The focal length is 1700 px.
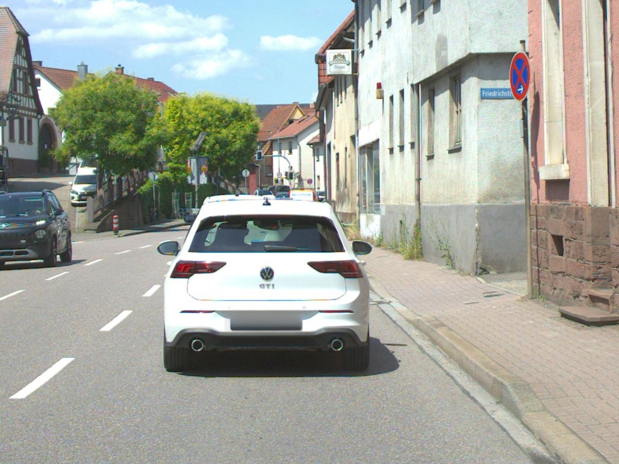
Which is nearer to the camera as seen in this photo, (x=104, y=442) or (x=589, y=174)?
(x=104, y=442)

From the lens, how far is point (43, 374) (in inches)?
558

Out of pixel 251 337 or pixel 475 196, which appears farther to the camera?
pixel 475 196

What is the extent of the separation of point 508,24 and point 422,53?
31.5ft

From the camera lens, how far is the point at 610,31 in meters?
17.1

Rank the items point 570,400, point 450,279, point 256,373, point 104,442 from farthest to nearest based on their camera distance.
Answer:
point 450,279, point 256,373, point 570,400, point 104,442

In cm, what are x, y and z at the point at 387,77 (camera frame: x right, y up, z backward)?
(199, 391, -4327)

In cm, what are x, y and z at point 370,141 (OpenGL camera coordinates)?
(186, 271, -5125)

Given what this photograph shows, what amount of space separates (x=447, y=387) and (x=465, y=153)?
50.3 ft

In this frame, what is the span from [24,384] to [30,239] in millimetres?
22031

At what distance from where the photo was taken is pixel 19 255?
35.2m

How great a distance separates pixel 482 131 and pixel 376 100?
66.8 feet

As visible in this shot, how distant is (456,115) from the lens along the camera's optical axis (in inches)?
1155

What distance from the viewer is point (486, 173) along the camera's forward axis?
26.0 m

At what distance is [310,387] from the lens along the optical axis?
13.2 m

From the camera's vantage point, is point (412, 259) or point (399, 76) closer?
point (412, 259)

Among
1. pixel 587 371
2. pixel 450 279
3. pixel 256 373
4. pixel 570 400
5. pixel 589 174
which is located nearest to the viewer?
pixel 570 400

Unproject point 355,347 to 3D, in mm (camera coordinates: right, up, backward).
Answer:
(368, -913, -13514)

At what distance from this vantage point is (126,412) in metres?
11.8

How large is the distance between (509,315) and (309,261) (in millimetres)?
5180

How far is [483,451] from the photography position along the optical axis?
1008 cm

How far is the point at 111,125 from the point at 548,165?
58.7m

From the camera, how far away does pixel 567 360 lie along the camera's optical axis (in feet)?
44.4
